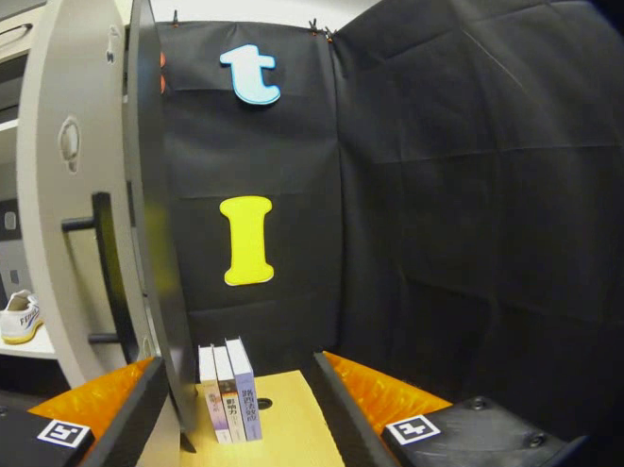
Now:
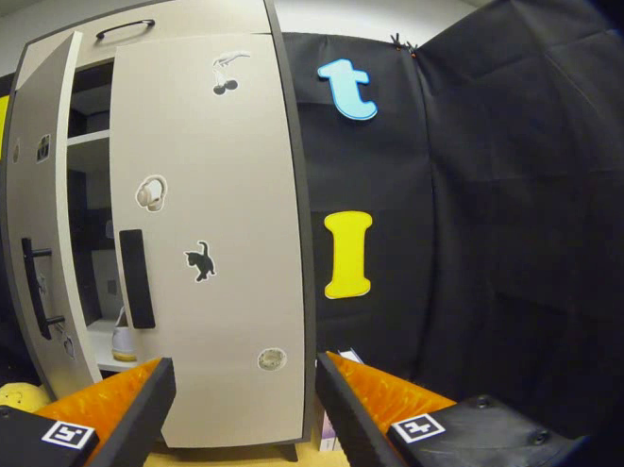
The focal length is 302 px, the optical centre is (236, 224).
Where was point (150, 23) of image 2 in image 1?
[28, 26]
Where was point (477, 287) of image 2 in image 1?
[388, 272]
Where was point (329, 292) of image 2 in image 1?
[230, 279]
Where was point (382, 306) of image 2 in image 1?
[285, 293]
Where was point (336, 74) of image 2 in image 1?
[239, 59]
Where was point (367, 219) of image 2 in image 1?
[266, 204]
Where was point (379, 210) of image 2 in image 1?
[278, 195]
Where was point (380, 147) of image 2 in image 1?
[283, 131]
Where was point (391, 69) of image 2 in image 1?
[303, 53]
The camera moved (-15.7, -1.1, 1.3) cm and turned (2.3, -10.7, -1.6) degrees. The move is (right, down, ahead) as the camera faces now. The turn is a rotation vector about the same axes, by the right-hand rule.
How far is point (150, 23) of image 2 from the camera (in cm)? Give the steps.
Same point in image 1: (28, 26)
Lens distortion: too large to triangulate
Depth ≈ 41.0 cm
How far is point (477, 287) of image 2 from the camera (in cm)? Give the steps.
Same point in image 1: (388, 272)
Lens distortion: too large to triangulate
Depth ≈ 74.4 cm
